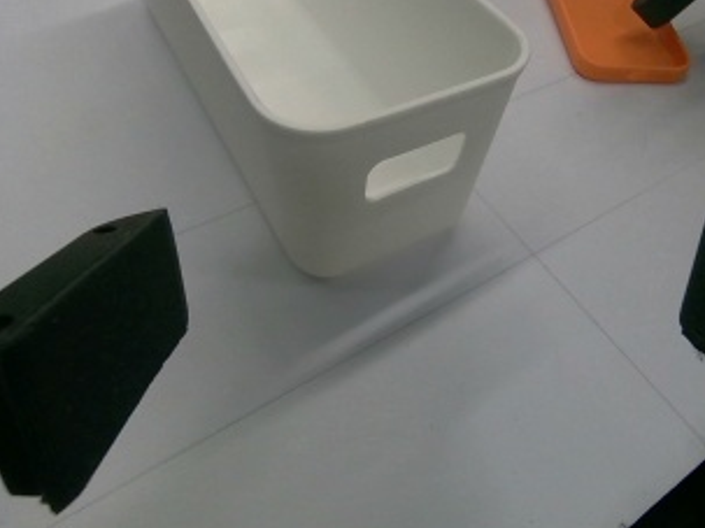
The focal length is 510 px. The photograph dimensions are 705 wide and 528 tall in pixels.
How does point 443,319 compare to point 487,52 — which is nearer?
point 487,52

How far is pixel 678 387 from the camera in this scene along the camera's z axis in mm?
198

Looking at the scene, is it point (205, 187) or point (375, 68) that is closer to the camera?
point (205, 187)

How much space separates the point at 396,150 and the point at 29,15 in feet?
0.960

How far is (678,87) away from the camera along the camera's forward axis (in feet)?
0.999

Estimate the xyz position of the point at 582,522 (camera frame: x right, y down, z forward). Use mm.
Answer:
(82, 92, 171)

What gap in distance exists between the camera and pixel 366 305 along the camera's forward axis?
219mm

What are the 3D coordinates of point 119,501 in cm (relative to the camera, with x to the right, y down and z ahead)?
(-7.8, 8.1, 17.8)

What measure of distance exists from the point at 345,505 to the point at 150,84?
0.247 metres

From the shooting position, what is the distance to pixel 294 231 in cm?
19.6

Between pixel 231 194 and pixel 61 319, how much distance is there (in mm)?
194

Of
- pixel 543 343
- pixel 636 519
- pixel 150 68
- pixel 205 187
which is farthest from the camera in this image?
pixel 150 68

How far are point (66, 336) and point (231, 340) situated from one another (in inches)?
5.82

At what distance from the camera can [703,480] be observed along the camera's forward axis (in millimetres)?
179

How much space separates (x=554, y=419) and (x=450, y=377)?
44 mm

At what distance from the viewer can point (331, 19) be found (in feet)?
1.037

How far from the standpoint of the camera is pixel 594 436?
187mm

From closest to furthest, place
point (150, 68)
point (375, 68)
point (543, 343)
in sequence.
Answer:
point (543, 343)
point (375, 68)
point (150, 68)

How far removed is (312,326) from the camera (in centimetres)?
21.4

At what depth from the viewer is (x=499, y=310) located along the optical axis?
21.8 cm

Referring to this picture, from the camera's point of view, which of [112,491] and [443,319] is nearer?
[112,491]

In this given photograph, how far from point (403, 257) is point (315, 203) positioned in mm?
71

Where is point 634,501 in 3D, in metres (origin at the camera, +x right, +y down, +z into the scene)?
(0.103, 0.087, 0.175)
